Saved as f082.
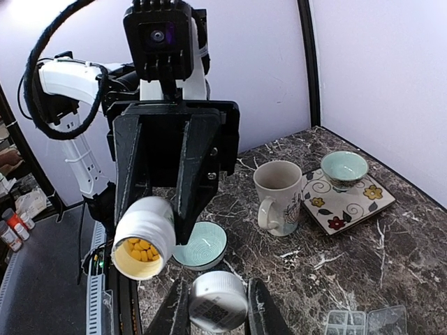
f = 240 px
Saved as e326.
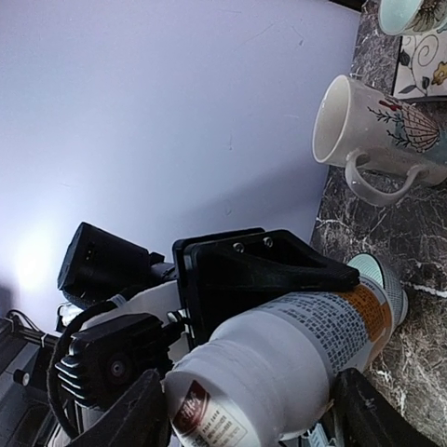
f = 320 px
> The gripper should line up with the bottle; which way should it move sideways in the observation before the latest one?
left
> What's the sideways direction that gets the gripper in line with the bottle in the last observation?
right
